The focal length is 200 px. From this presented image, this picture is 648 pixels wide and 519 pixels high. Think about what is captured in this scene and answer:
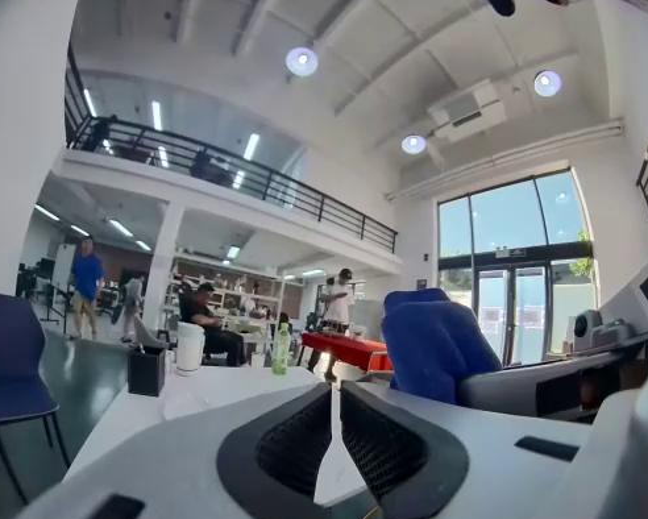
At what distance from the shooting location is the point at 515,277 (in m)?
3.175

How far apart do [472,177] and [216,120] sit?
6802mm

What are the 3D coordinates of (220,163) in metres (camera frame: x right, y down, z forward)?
(-2.178, -2.064, 3.858)

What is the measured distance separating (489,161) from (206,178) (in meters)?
6.016

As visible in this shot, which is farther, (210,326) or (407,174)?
(407,174)

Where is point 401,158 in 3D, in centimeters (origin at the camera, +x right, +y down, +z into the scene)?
(235.3, -319.0, 574.2)

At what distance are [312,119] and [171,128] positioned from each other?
164.97 inches

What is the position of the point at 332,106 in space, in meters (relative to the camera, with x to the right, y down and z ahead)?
(0.198, -4.172, 4.801)

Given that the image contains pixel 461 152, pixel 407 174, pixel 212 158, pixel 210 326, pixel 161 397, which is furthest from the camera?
pixel 407 174

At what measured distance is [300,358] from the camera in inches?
92.44

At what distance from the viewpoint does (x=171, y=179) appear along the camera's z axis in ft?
8.899

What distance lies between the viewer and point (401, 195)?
18.560ft

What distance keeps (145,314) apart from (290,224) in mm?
2872

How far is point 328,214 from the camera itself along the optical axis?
4.799 metres

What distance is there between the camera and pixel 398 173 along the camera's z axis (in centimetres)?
629.1

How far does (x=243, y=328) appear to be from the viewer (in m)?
4.228

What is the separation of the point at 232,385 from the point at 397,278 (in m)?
5.427

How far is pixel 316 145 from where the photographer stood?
4750mm

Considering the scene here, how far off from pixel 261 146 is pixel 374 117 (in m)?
3.314

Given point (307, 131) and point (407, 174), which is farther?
point (407, 174)

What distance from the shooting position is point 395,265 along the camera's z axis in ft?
17.578

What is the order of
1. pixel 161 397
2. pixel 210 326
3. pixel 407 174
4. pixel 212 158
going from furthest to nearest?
1. pixel 407 174
2. pixel 212 158
3. pixel 210 326
4. pixel 161 397

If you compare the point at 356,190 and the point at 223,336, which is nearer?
the point at 223,336
